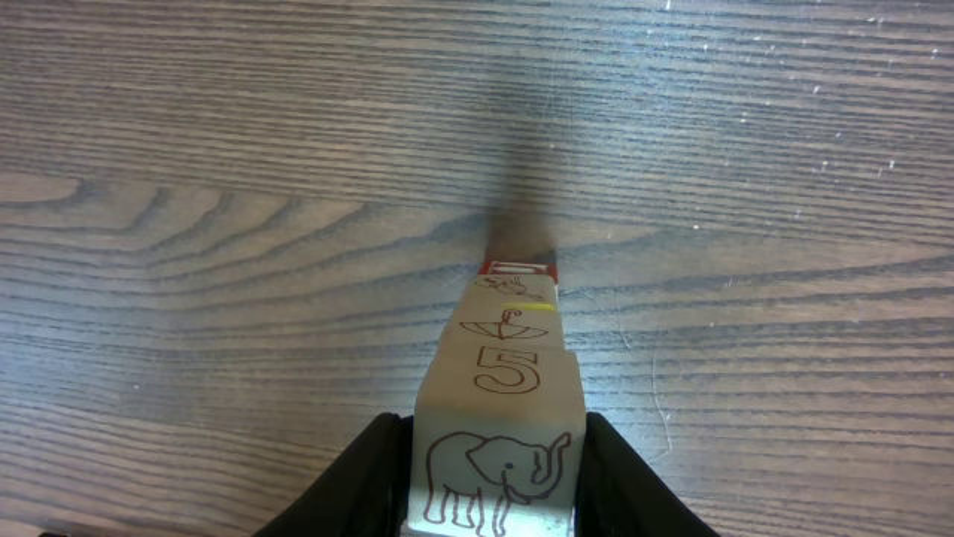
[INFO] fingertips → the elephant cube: 1.1 cm.
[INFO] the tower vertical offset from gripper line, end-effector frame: Up 0.8 cm.
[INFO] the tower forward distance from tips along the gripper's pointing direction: 1.6 cm.
